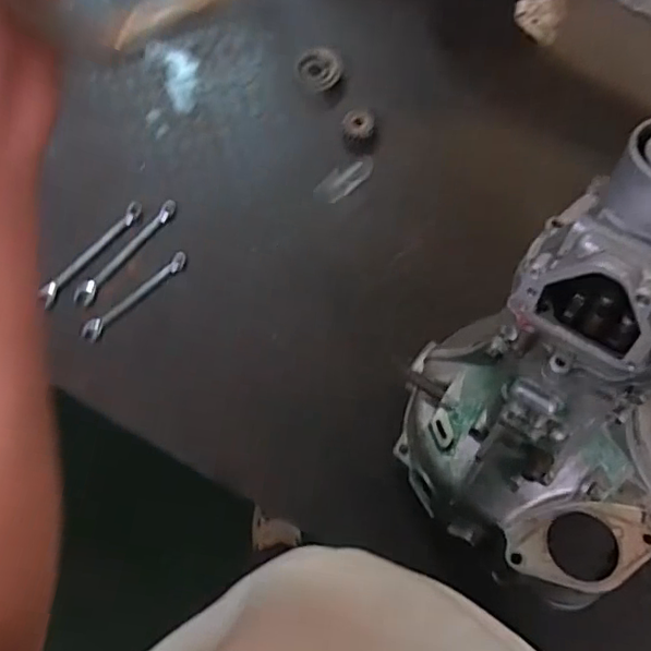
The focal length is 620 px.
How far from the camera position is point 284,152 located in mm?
848

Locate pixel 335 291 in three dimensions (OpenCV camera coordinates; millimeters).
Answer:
(12, -42, 780)

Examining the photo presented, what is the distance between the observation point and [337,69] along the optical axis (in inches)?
33.68

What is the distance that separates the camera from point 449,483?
597mm

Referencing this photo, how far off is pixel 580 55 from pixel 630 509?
67.5cm

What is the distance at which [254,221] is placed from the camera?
822 mm

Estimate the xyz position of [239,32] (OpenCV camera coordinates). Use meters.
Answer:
(-0.124, -0.421, 0.897)

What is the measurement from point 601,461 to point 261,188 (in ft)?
1.741

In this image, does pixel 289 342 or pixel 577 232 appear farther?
pixel 289 342

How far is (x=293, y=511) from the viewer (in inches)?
27.51

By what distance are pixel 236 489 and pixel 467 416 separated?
11.45 inches

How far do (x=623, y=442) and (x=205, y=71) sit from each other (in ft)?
2.359

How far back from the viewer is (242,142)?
85.7 centimetres

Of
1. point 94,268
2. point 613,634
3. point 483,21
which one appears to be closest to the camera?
point 613,634

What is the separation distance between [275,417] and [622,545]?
38.5 centimetres

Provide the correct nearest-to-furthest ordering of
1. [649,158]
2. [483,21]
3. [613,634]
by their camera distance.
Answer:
[649,158], [613,634], [483,21]

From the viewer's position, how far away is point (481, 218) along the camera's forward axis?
3.316ft

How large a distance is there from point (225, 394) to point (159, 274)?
17.7 cm

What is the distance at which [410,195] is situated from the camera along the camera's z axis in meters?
1.007

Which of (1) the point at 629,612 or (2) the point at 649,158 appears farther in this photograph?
(1) the point at 629,612

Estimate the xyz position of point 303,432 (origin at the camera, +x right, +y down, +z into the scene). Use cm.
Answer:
(-2.6, 12.5, 73.2)

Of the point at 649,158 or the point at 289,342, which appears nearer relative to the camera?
the point at 649,158

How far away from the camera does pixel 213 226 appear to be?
2.687ft
